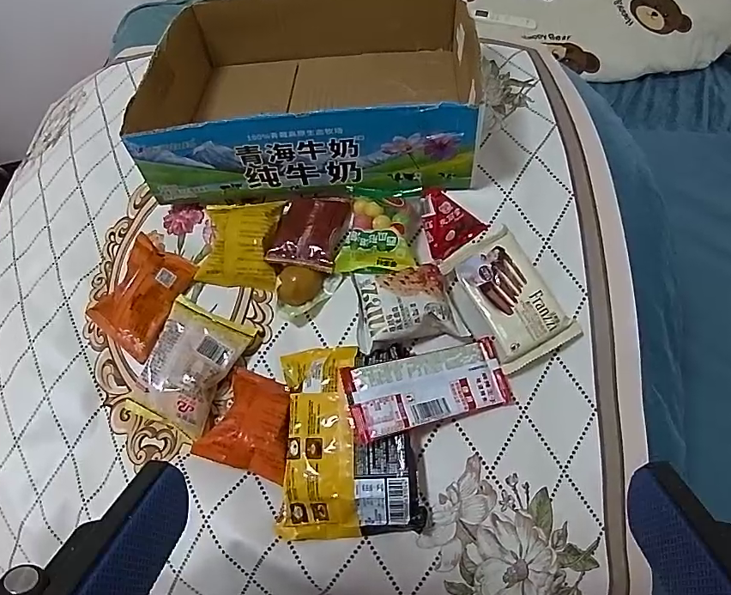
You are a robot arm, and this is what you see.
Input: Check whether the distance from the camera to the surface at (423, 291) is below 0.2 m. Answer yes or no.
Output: no
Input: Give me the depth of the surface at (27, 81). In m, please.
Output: 1.582 m
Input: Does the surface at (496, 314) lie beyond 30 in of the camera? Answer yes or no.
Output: no
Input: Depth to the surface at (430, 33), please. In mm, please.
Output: 599 mm
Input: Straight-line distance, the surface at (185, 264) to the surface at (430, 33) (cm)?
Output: 40.0 cm
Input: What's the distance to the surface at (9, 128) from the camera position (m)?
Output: 1.783 m
